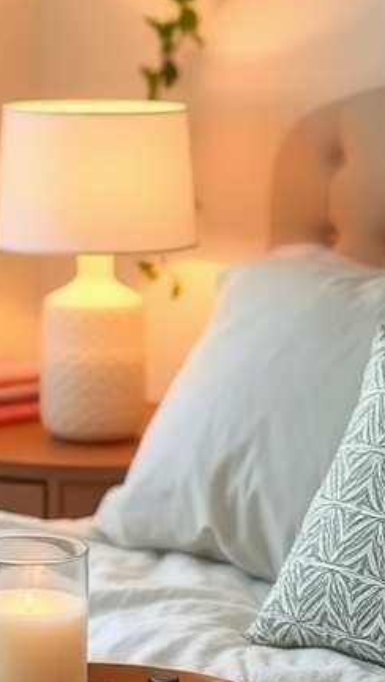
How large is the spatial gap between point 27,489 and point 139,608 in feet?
2.59

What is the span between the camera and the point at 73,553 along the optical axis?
74.0 inches

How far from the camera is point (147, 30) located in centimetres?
349

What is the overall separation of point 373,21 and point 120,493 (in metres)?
0.90

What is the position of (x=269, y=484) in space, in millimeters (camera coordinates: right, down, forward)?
(93, 175, 2438)

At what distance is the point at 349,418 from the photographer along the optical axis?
2.40 meters

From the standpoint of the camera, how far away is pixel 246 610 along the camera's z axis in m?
2.32

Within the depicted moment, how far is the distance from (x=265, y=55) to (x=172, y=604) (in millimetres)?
1207

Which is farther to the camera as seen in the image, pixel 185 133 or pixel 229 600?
pixel 185 133

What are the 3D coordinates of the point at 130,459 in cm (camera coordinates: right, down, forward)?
(-10, 18, 307)

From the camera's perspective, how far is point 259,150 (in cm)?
327

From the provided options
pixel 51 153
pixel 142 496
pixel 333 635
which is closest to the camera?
pixel 333 635

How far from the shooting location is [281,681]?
205 cm

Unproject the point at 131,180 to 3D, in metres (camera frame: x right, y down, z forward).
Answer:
(-0.09, -0.25, 3.05)

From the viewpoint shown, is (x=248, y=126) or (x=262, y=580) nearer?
(x=262, y=580)

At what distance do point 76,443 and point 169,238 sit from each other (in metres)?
0.36

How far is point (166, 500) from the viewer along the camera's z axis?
8.32 feet

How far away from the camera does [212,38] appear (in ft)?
11.0

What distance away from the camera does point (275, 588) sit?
223cm

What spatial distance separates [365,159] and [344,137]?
0.07 meters

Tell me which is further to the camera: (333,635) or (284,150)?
(284,150)

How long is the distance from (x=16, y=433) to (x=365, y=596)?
123cm

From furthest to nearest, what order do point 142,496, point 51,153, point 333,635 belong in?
point 51,153 > point 142,496 > point 333,635
